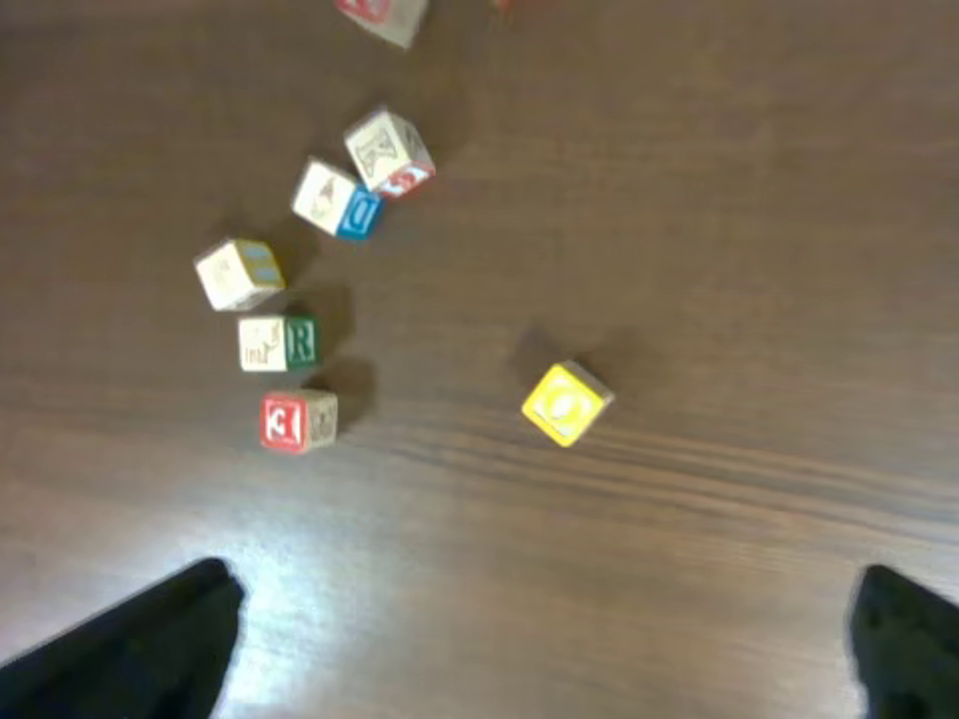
Gripper needs to face the blue-lettered block at pixel (336, 202). What's the shift across and up/down? Give it in cm. Round it. Answer: 11 cm left, then 0 cm up
tcp to the blue-lettered block at pixel (336, 202) along the approach axis, how far
Give it in cm. Round it. Answer: 27 cm
10 cm forward along the gripper axis — would that still leave it short of the red-edged block at pixel (296, 412)? Reply YES or NO. Answer: YES
How much left-right adjustment before the fingers are lined up with the red-edged block at pixel (296, 412)? Give it in cm. Round it. Answer: 14 cm left
